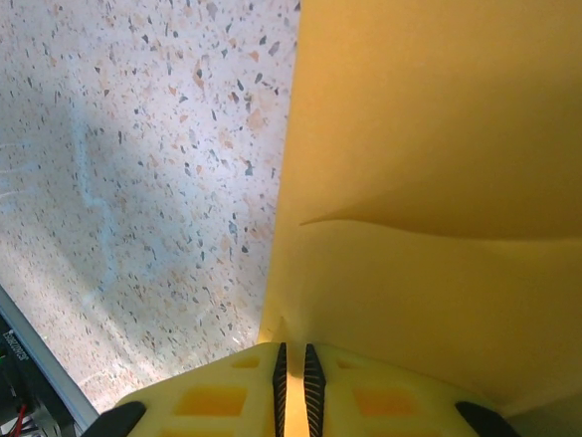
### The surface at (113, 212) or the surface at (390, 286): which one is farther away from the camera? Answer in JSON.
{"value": "surface at (113, 212)"}

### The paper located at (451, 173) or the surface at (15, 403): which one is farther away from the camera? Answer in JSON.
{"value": "surface at (15, 403)"}

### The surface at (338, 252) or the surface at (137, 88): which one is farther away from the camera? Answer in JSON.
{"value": "surface at (137, 88)"}

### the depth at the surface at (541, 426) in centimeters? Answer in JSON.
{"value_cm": 6.0}

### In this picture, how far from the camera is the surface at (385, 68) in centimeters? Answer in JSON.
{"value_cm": 6.1}

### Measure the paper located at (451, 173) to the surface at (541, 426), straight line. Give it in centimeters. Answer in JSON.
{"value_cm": 4.2}

